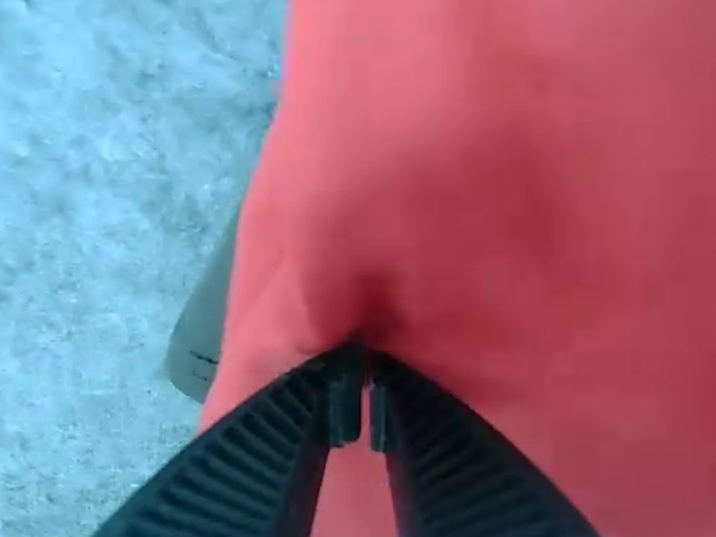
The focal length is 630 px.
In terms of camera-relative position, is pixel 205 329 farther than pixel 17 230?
No

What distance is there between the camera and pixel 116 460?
220 millimetres

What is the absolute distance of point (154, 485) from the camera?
0.092 metres

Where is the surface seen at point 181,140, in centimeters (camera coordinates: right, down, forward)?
(-4.3, -3.2, 16.1)

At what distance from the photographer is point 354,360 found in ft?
0.419

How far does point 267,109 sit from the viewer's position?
0.154 metres

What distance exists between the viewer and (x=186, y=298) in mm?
183

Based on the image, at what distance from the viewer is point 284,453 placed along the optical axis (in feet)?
0.327

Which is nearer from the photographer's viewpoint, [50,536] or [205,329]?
[205,329]

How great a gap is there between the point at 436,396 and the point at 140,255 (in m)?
0.100

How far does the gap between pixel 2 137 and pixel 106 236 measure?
0.034 m

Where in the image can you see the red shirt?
[577,176]

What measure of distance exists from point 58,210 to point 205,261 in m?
0.040

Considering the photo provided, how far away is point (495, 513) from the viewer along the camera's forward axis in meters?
0.087

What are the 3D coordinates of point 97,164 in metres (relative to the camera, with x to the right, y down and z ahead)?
(-0.065, -0.026, 0.167)

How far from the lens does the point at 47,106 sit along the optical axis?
0.527 feet

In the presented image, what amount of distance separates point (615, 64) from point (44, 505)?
0.232 m

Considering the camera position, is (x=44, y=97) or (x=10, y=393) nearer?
(x=44, y=97)
